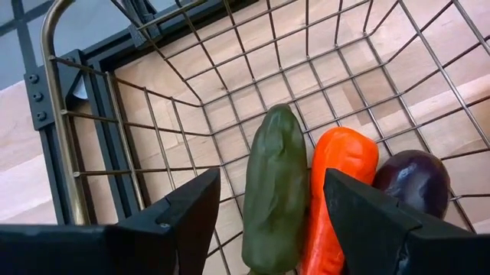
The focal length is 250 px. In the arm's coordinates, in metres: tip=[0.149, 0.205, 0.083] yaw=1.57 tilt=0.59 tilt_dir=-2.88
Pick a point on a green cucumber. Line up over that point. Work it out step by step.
Green cucumber: pixel (273, 187)
Where the gripper would land: (277, 186)
Gap right in the picture ≈ -0.003 m
Gap up in the picture ≈ -0.001 m
Picture right, in the arm's axes = (cos(yaw), sin(yaw)) = (cos(1.57), sin(1.57)) = (0.001, 1.000)
Picture up, in the arm's axes = (-sin(yaw), cos(yaw)) = (-1.000, 0.001)
Move = gap right × picture right + gap up × picture up = -0.003 × (0.001, 1.000) + (-0.001) × (-1.000, 0.001) = (0.001, -0.003) m
Target = tip + move = (0.149, 0.205) + (0.001, -0.003) = (0.150, 0.202) m
Length of the move = √(0.001² + (-0.003)²) = 0.003 m
Already lined up (within 0.02 m)? 0.003 < 0.02, so yes
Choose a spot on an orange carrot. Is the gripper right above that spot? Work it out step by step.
Orange carrot: pixel (344, 151)
Where the gripper would land: (277, 186)
Gap right in the picture ≈ 0.043 m
Gap up in the picture ≈ 0.021 m
Picture right, in the arm's axes = (cos(yaw), sin(yaw)) = (cos(1.57), sin(1.57)) = (0.001, 1.000)
Picture up, in the arm's axes = (-sin(yaw), cos(yaw)) = (-1.000, 0.001)
Move = gap right × picture right + gap up × picture up = 0.043 × (0.001, 1.000) + 0.021 × (-1.000, 0.001) = (-0.021, 0.043) m
Target = tip + move = (0.149, 0.205) + (-0.021, 0.043) = (0.128, 0.248) m
Length of the move = √((-0.021)² + 0.043²) = 0.048 m
Lined up (within 0.02 m)? 0.048 ≥ 0.02, so no
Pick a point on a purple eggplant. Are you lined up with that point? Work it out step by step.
Purple eggplant: pixel (418, 181)
Where the gripper would land: (277, 186)
Gap right in the picture ≈ 0.084 m
Gap up in the picture ≈ 0.001 m
Picture right, in the arm's axes = (cos(yaw), sin(yaw)) = (cos(1.57), sin(1.57)) = (0.001, 1.000)
Picture up, in the arm's axes = (-sin(yaw), cos(yaw)) = (-1.000, 0.001)
Move = gap right × picture right + gap up × picture up = 0.084 × (0.001, 1.000) + 0.001 × (-1.000, 0.001) = (-0.001, 0.084) m
Target = tip + move = (0.149, 0.205) + (-0.001, 0.084) = (0.148, 0.289) m
Length of the move = √((-0.001)² + 0.084²) = 0.084 m
Lined up (within 0.02 m)? 0.084 ≥ 0.02, so no
